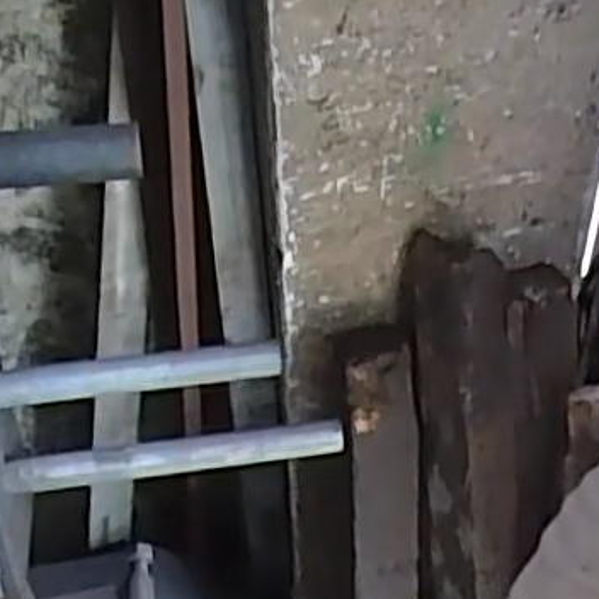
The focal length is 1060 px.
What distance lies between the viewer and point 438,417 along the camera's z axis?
3.258 ft

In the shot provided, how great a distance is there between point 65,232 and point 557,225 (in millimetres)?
499

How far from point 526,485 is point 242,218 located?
0.38m

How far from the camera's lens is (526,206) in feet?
3.24

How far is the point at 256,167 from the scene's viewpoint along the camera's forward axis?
0.96 meters

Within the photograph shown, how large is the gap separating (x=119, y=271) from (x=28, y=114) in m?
0.17

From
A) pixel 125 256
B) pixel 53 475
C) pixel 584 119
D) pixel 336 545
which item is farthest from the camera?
pixel 336 545

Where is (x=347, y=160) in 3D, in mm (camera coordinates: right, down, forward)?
(42, -119, 905)

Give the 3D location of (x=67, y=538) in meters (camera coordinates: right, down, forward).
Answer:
(-0.260, 0.270, 1.250)

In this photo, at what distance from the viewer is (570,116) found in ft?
3.06

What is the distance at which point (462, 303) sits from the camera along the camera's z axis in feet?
3.09

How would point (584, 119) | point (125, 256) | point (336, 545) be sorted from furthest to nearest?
point (336, 545)
point (125, 256)
point (584, 119)

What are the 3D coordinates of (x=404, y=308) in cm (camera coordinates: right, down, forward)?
(10.4, 0.9, 104.1)

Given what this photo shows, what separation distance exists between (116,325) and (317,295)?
0.22m

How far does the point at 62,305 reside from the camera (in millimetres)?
1158

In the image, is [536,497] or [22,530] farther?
[536,497]

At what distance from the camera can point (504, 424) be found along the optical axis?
1004mm

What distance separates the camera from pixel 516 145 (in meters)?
0.94

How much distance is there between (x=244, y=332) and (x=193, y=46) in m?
0.31

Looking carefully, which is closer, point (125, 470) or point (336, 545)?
point (125, 470)

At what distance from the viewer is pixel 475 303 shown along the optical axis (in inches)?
37.37

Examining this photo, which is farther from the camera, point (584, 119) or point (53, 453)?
point (584, 119)

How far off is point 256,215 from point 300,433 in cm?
22.6
